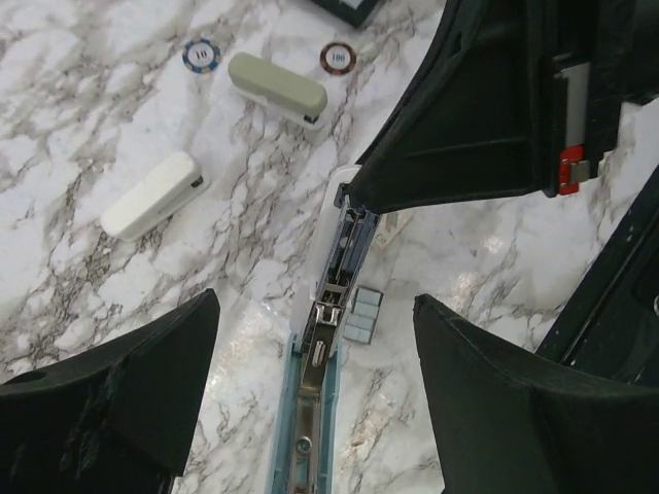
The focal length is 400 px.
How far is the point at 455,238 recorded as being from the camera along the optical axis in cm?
41.7

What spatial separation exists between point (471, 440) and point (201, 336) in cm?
8.4

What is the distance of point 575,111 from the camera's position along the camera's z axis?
0.136 metres

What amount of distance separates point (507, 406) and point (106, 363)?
0.256 ft

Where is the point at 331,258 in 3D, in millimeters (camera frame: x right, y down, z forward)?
(-1, 3, 196)

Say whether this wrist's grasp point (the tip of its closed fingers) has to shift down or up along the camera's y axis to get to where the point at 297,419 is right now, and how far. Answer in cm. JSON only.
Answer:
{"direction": "down", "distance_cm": 6.0}

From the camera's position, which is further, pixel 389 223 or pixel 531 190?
pixel 389 223

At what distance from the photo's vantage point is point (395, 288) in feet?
1.330

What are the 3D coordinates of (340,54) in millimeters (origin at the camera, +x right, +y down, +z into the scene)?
(9, -217, 439)

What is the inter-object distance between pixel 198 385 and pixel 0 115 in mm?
448

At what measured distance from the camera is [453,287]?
0.409 metres

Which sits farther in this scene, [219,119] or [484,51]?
[219,119]

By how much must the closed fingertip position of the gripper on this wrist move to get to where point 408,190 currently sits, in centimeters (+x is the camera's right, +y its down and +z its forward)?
(4.0, -4.6, 2.9)

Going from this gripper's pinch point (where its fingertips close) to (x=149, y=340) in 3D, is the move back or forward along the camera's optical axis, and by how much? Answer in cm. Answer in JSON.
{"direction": "back", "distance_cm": 5.3}

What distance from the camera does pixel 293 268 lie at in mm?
402

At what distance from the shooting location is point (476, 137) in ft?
0.533

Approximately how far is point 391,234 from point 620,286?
0.824ft

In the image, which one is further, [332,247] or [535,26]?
[332,247]

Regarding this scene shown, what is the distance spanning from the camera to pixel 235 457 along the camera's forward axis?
372mm

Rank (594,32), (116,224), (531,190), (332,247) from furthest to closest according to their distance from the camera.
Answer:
(116,224), (332,247), (531,190), (594,32)

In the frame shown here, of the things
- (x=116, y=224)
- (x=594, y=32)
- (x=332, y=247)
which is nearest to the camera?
(x=594, y=32)

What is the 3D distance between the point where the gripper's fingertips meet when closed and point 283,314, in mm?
253

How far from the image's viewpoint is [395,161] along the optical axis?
172 mm

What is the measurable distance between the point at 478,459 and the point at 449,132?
0.122 metres

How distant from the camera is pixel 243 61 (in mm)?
390

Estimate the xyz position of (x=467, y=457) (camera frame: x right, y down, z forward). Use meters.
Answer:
(0.031, 0.047, 0.091)

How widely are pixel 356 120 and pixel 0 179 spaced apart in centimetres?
36.5
